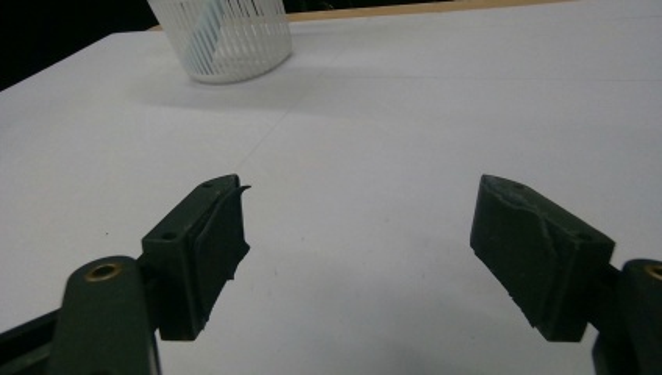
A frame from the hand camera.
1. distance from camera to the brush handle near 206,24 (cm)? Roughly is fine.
30
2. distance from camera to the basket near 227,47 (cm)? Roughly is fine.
32
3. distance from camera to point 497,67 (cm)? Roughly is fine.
27
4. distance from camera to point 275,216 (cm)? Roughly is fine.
20
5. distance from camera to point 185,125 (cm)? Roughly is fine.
30
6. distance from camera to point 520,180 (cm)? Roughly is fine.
18
